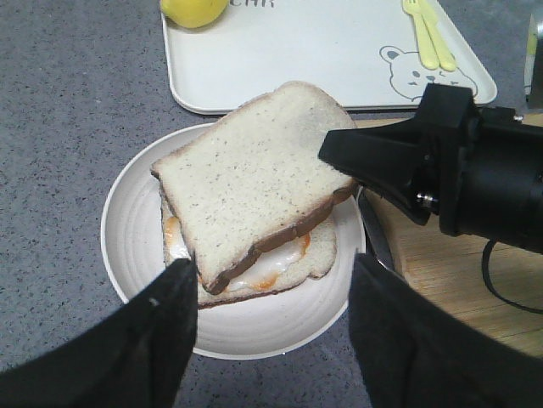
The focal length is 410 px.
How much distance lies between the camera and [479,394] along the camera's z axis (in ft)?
0.20

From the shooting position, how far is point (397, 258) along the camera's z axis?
0.34 m

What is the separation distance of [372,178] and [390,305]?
164mm

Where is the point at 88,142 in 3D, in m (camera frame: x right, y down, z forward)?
(-0.159, -0.037, 0.362)

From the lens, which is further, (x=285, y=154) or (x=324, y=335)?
(x=324, y=335)

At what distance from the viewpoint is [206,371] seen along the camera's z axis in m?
0.28

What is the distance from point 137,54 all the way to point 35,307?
0.27m

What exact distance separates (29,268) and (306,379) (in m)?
0.21

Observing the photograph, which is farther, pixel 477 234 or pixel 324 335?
pixel 324 335

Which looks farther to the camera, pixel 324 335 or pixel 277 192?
pixel 324 335

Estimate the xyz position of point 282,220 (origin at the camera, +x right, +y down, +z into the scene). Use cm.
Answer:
(0.6, 2.2, 25.4)

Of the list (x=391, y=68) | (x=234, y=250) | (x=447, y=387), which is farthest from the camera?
(x=391, y=68)

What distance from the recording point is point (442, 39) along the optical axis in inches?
21.34

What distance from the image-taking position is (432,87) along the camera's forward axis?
19.0 cm

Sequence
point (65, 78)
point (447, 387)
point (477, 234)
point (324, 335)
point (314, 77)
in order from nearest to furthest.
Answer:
point (447, 387) < point (477, 234) < point (324, 335) < point (65, 78) < point (314, 77)

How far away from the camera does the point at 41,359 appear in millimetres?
68

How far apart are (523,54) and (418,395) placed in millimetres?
623

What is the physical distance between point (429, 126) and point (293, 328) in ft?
0.58

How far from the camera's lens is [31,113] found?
0.37 meters

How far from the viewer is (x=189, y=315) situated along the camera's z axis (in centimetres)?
10.4

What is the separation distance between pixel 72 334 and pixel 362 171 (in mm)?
215

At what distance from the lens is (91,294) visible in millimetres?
292

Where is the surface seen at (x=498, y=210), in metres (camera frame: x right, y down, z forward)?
(0.110, 0.012, 0.204)
